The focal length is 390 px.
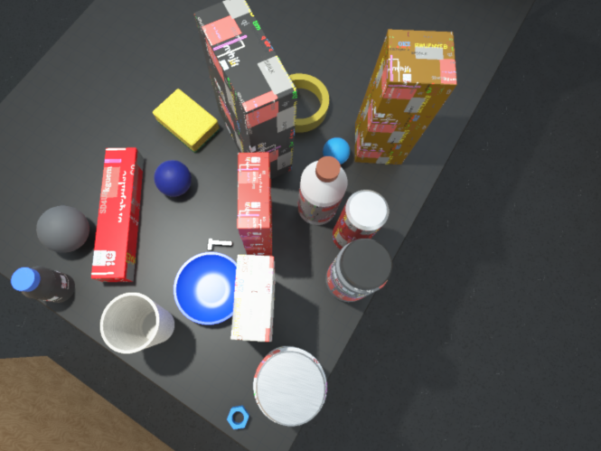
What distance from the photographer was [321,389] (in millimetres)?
421

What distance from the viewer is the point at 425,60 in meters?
0.463

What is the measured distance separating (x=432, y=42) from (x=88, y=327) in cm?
59.6

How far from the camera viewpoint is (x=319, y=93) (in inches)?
26.39

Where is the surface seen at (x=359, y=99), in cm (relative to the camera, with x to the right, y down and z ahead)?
(10.0, -21.6, 68.8)

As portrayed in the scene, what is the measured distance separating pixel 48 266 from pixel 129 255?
13.7 centimetres

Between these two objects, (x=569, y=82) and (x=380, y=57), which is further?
(x=569, y=82)

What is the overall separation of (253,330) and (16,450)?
2.327 feet

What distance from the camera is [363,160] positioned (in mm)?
646

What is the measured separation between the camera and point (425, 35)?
0.473m

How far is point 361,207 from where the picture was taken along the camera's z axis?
0.490m

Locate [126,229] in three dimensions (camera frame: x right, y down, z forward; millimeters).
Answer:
(-256, 6, 563)

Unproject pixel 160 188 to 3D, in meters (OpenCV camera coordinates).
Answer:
(-0.212, -0.056, 0.582)

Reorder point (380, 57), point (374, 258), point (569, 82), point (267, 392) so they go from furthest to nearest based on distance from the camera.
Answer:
point (569, 82), point (380, 57), point (374, 258), point (267, 392)

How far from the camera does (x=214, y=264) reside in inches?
23.06

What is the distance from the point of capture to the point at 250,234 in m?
0.462

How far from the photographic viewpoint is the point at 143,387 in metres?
1.255

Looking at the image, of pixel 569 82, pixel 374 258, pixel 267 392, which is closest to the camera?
pixel 267 392

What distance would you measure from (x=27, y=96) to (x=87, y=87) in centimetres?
10.6

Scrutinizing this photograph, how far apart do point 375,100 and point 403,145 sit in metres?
0.100

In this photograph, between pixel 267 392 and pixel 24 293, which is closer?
pixel 267 392

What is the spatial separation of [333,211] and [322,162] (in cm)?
10.1

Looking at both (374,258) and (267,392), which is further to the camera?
(374,258)
